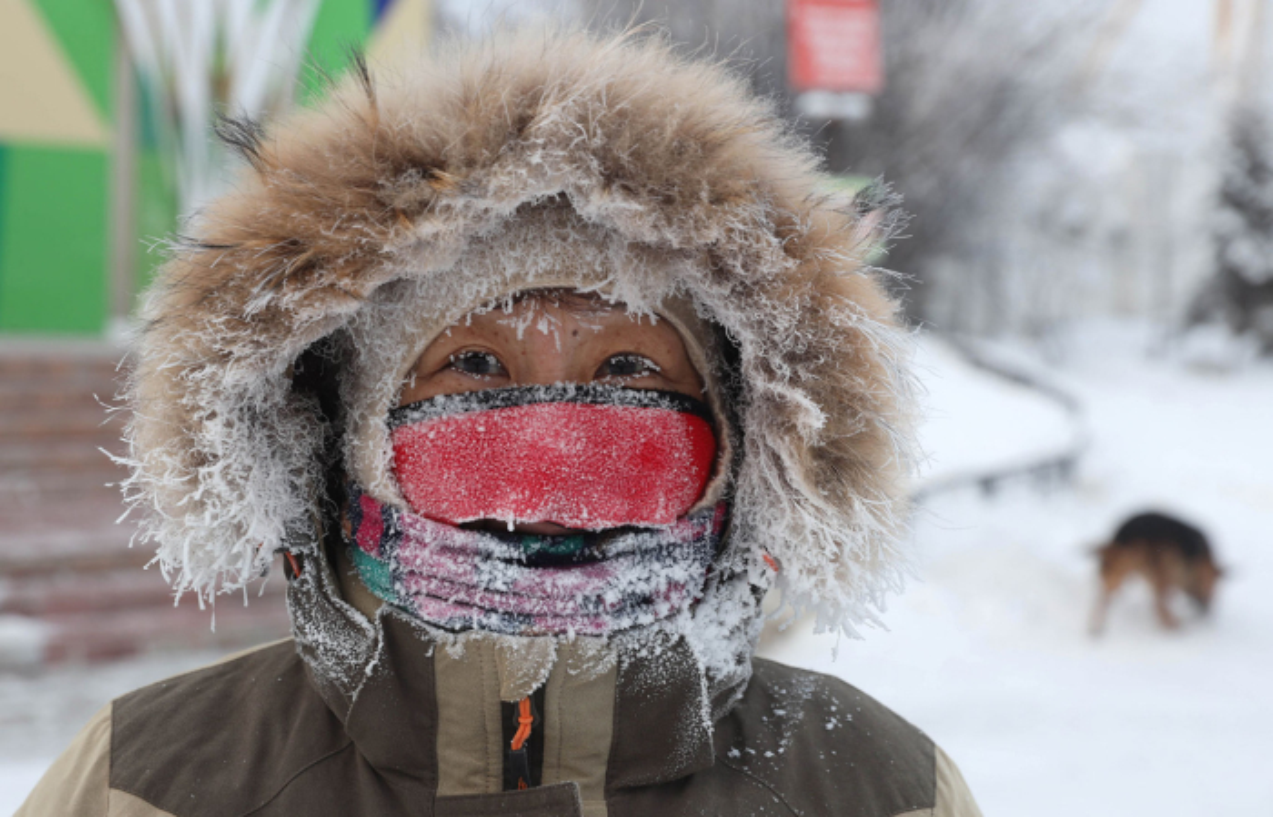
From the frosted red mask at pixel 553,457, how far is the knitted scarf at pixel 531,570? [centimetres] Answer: 5.4
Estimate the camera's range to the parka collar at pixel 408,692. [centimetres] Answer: 54.5
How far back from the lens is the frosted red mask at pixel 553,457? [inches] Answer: 22.4
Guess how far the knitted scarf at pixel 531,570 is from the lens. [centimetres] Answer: 55.6
